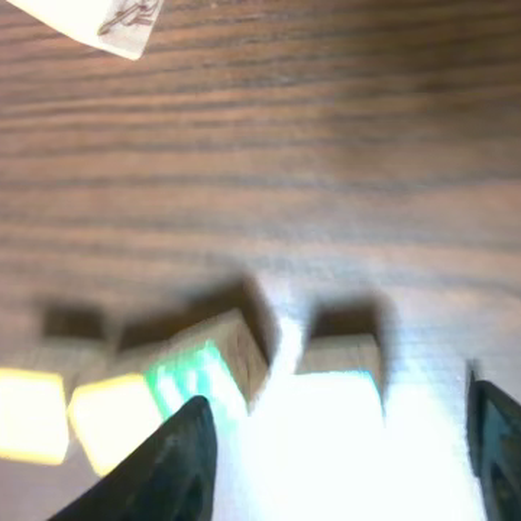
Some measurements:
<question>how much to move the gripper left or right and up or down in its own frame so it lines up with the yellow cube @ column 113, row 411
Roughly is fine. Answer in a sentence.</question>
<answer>Shift 75 mm to the left and 45 mm down.</answer>
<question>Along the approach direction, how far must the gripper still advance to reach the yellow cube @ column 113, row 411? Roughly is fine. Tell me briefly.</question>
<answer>Roughly 53 mm.</answer>
